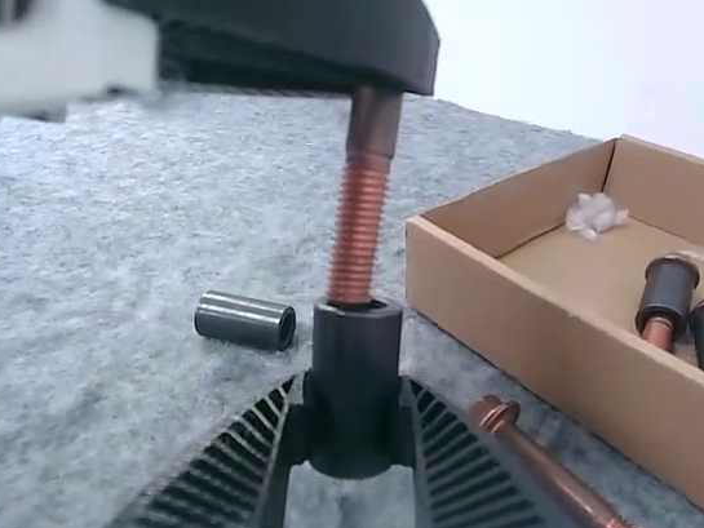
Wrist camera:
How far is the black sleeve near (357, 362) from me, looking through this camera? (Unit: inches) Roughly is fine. Its depth is about 4 in.
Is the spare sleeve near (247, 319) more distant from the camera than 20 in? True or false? False
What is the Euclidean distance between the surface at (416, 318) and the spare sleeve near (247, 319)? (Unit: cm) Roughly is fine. My estimate is 7 cm.
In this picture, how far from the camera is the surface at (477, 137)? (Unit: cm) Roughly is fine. It's roughly 40 cm from the lens.
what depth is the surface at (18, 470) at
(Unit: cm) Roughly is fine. Maybe 17 cm.
